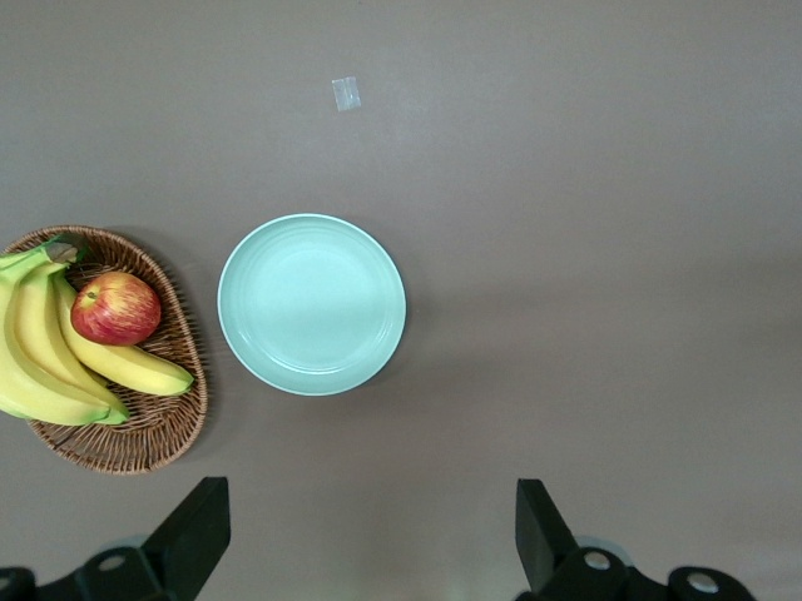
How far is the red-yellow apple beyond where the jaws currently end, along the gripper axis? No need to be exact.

30 cm

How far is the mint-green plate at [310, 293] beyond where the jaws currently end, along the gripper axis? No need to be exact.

37 cm

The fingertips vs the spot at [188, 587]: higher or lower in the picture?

higher

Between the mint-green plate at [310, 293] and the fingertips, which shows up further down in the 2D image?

the fingertips

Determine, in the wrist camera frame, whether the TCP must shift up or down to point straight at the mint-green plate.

up

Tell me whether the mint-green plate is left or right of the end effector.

left

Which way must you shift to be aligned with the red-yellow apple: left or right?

left

